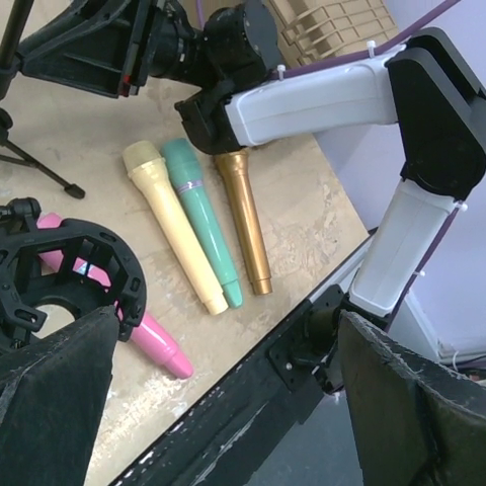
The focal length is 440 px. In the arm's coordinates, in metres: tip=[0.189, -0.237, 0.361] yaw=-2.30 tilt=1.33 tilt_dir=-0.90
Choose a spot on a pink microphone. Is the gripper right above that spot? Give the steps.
Pink microphone: at (151, 336)
Where the gripper would land: (20, 397)
Error right in the picture ≈ 0.112 m
Error up in the picture ≈ 0.068 m
Picture right, in the arm's axes = (cos(yaw), sin(yaw)) = (cos(-2.30), sin(-2.30)) = (-0.666, -0.746)
Picture up, in the arm's axes = (-sin(yaw), cos(yaw)) = (0.746, -0.666)
Move = error right · picture right + error up · picture up = 0.112 · (-0.666, -0.746) + 0.068 · (0.746, -0.666) = (-0.024, -0.129) m
Target = tip + move = (0.189, -0.237) + (-0.024, -0.129) = (0.165, -0.366) m
Length of the move = √((-0.024)² + (-0.129)²) = 0.131 m
Lined up (within 0.02 m)? 0.131 ≥ 0.02, so no
